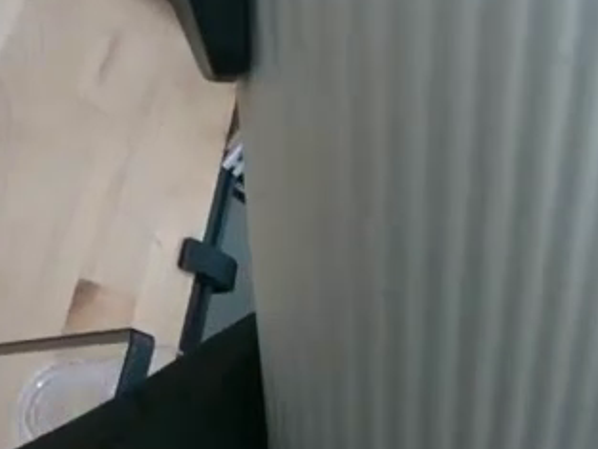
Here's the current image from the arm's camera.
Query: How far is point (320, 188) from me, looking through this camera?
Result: about 6 cm
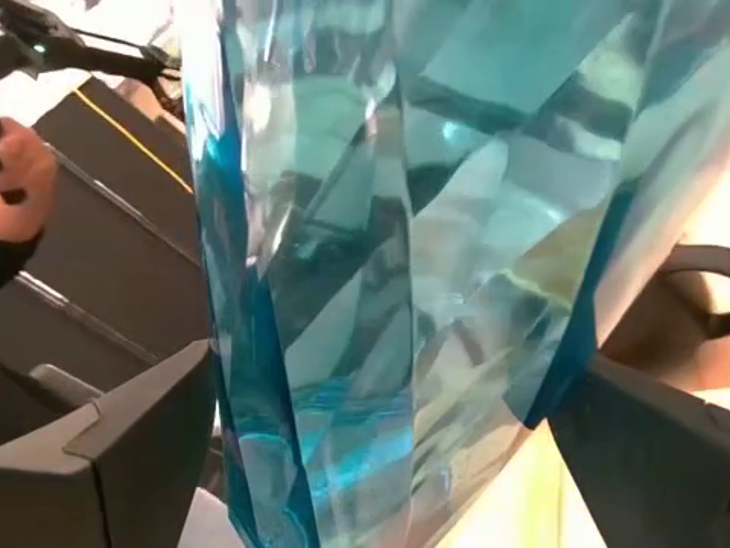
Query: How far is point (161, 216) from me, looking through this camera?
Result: about 222 cm
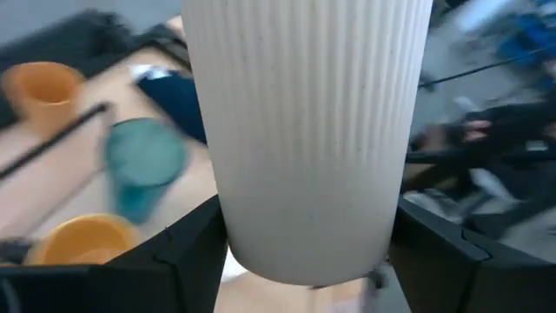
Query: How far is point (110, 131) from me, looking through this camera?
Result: about 30 cm
